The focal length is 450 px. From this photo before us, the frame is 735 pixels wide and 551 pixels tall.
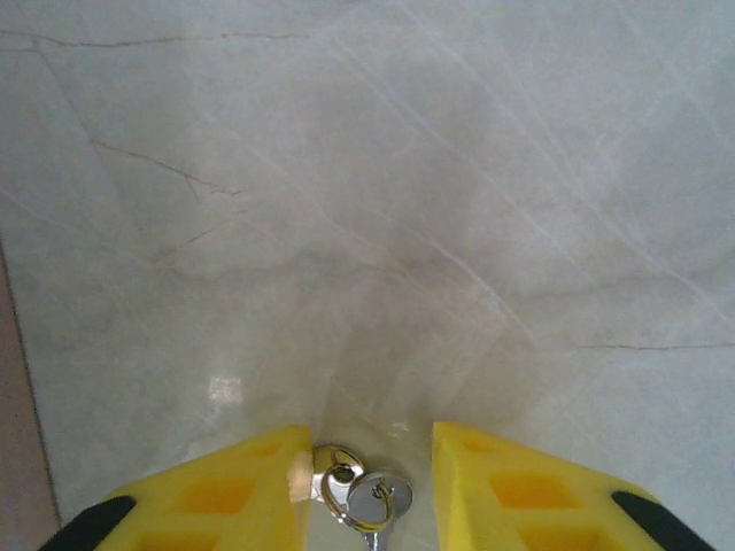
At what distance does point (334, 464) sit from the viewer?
94 mm

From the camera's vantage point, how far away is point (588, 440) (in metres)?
0.090

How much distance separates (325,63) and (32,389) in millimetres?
90

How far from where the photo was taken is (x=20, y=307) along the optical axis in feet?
0.294

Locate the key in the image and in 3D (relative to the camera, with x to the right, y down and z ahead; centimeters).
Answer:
(379, 501), at (0.4, 4.7, 9.4)

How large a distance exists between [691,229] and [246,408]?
0.089 m

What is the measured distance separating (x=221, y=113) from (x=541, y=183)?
5.5cm

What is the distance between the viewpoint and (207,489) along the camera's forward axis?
7.2 cm

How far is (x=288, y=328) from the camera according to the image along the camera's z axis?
8.7 centimetres

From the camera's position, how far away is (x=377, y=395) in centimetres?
9.0

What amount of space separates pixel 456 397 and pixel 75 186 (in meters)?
0.082

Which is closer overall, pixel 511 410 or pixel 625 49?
pixel 625 49

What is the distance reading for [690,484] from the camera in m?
0.092

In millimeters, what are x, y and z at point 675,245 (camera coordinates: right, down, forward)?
(54, -6, 77)

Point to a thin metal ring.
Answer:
[341, 475]

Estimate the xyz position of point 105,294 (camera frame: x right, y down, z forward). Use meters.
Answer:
(-0.050, 0.003, 0.087)

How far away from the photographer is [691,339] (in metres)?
0.082
